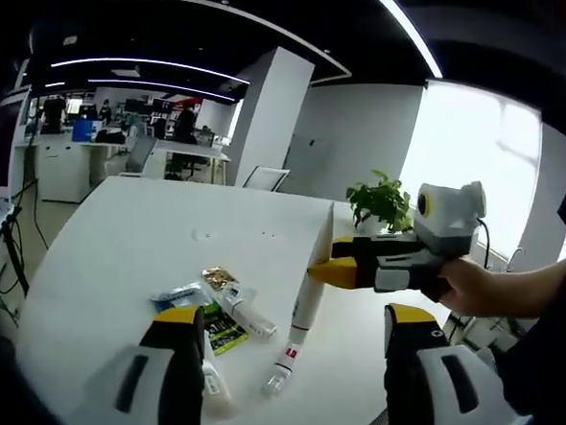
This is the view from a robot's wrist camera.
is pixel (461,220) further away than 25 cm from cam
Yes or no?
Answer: No.
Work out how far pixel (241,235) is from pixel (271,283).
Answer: 23 cm.
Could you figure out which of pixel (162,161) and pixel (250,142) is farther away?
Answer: Pixel (250,142).
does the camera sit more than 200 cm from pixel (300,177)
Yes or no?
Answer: Yes.
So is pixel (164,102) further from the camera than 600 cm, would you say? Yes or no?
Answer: No.
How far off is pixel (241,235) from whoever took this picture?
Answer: 64 cm.
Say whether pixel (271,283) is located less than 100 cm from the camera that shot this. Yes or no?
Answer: Yes.
